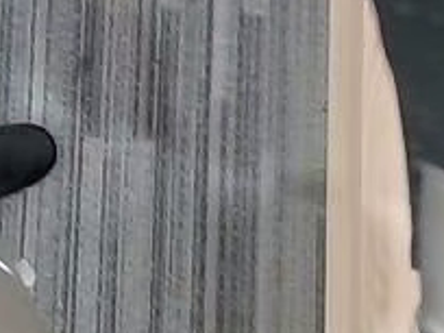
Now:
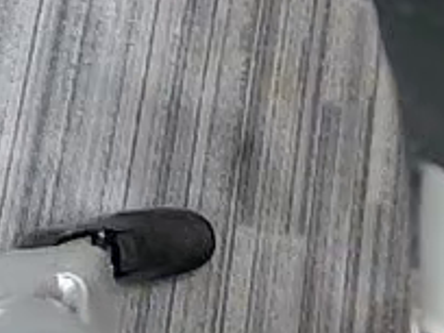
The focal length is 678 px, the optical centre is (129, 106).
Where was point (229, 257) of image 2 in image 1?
[79, 169]
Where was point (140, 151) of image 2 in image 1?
out of view
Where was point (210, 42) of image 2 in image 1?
out of view
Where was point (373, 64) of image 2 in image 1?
out of view
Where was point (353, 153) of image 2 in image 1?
[194, 51]
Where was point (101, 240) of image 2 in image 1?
out of view
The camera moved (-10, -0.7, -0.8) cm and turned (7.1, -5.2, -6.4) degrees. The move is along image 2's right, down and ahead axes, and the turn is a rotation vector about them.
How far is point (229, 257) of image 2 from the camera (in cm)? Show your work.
Match in image 1: (79, 169)
Lens distortion: small
With the camera's turn undone = (79, 169) rotated by (-7.1, 5.2, 6.4) degrees = (129, 252)
Disparity in x = 129 − 229 = -100 px
Pixels from centre = 129 − 129 = 0 px
Depth = (focal length × move right − pixels from centre × move ahead) / disparity = (678 × (-10) − 0 × (-0.8)) / (-100) = (-6780 − 0) / (-100) = -6780 / (-100) = 67.8 cm
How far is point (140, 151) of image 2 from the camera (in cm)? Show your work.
Match in image 1: out of view, so can't triangulate
Estimated depth ≈ 66.7 cm
